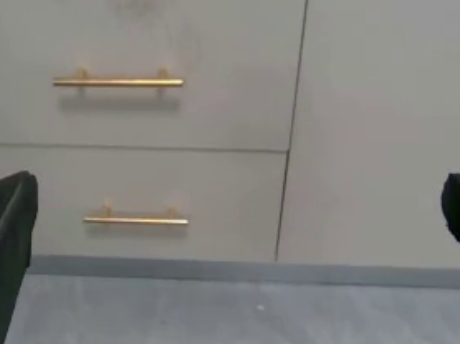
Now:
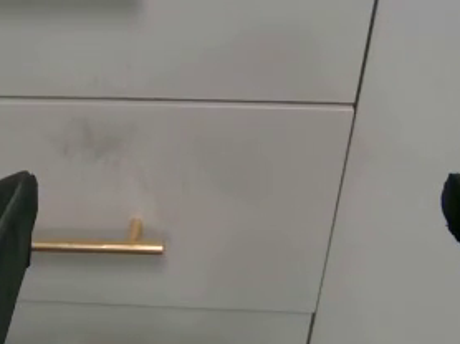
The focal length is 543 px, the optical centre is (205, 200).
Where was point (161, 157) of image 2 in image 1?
[182, 16]
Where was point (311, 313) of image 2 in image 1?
[286, 151]
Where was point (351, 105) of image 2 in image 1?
out of view
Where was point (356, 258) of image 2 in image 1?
[316, 101]
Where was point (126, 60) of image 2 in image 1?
out of view
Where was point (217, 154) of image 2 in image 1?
[220, 13]
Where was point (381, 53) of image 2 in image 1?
out of view
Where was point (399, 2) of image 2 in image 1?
out of view
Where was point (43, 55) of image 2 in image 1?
out of view
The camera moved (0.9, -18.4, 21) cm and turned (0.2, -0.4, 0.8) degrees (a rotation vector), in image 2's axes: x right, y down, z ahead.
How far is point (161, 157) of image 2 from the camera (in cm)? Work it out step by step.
Same point in image 1: (182, 16)
Lens distortion: small
Without the rotation = (182, 16) rotated by (-0.2, 0.4, -0.8) degrees = (183, 18)
Parallax in y = 18 - 157 = -139 px
Pixels from centre = 18 - 200 = -182 px
Depth = (focal length * move down - pixels from centre * move ahead) / parallax = (543 * (-18.4) - (-182) * 21) / (-139) = (-9991.2 - (-3822)) / (-139) = -6169.2 / (-139) = 44.4 cm
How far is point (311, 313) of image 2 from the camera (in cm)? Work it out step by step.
Same point in image 1: (286, 151)
Lens distortion: small
Without the rotation = (286, 151) rotated by (-0.2, 0.4, -0.8) degrees = (289, 152)
Parallax in y = 152 - 313 = -161 px
Pixels from centre = 152 - 200 = -48 px
Depth = (focal length * move down - pixels from centre * move ahead) / parallax = (543 * (-18.4) - (-48) * 21) / (-161) = (-9991.2 - (-1008)) / (-161) = -8983.2 / (-161) = 55.8 cm
